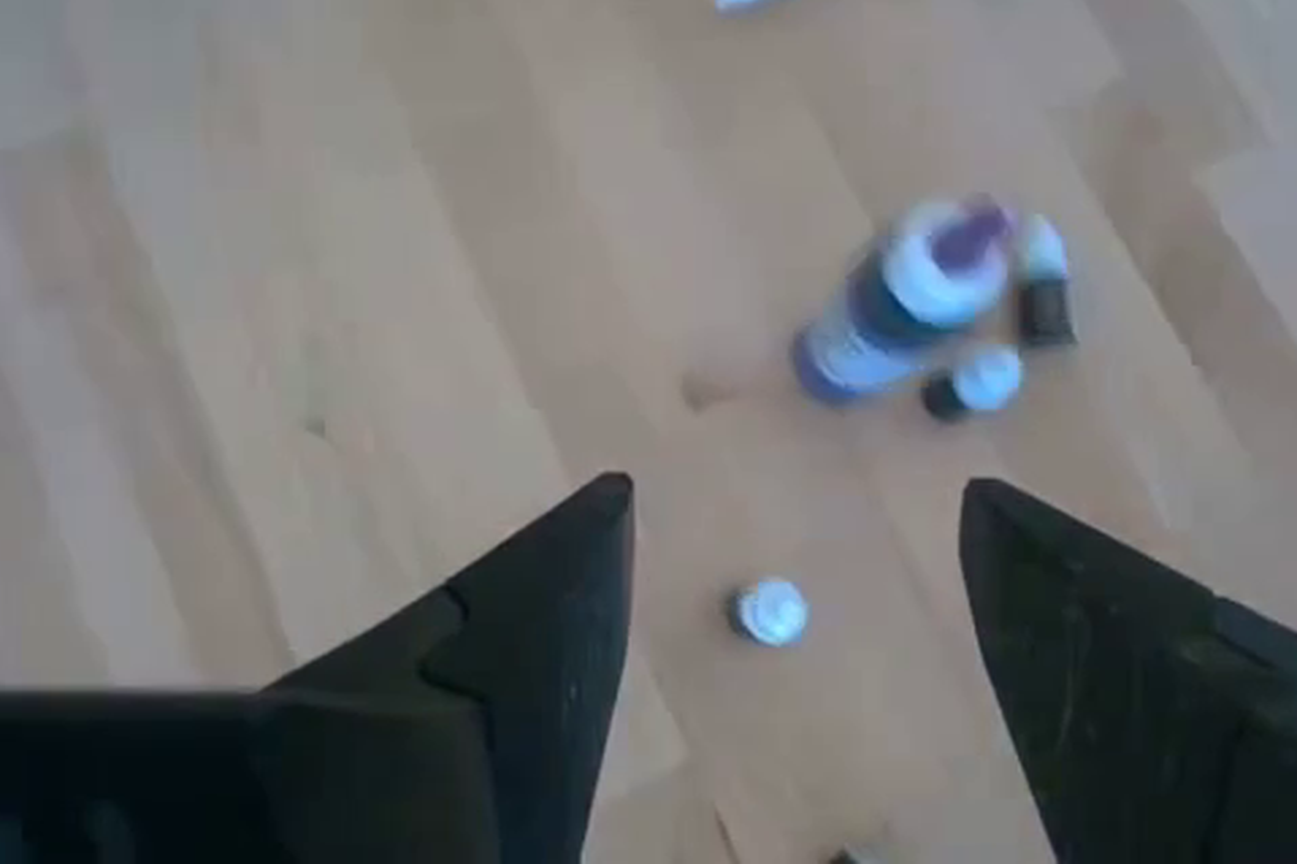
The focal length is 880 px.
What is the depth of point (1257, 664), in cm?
6.1
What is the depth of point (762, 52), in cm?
33.7
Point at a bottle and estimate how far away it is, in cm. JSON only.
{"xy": [927, 280], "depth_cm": 22.1}
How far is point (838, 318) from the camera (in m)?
0.264
